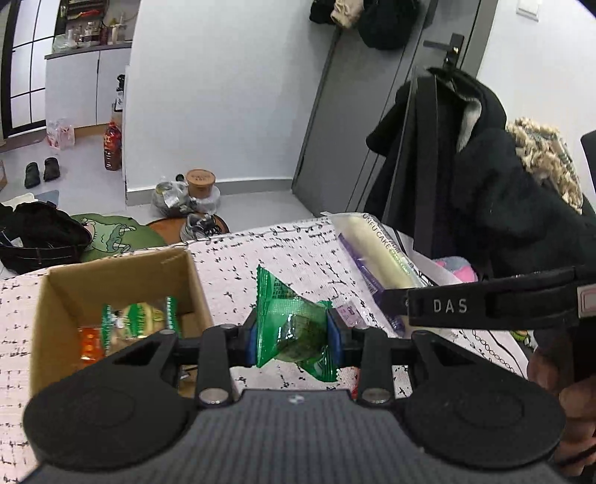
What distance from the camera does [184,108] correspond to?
1046mm

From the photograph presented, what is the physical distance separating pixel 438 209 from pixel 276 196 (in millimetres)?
1189

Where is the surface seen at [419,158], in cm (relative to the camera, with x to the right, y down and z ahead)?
(20.9, -15.2, 41.9)

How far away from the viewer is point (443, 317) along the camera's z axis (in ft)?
0.356

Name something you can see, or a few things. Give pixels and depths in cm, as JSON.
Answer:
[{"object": "bed", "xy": [298, 253], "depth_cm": 41.1}]

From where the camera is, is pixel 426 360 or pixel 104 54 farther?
pixel 104 54

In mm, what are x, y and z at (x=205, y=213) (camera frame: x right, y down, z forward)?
(-399, -154, 1172)

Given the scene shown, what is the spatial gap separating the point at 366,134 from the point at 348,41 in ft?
1.640

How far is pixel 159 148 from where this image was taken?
1.109 m

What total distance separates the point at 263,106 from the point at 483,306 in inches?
53.17

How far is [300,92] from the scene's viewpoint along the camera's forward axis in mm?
1242

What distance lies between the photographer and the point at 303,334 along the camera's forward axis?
0.419ft

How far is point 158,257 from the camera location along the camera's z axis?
0.235 metres

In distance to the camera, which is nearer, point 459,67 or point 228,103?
point 459,67

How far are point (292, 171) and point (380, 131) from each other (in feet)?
3.102

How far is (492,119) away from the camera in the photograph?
0.435 meters

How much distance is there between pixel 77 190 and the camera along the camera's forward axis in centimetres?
113.4

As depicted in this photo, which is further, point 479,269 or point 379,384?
point 479,269
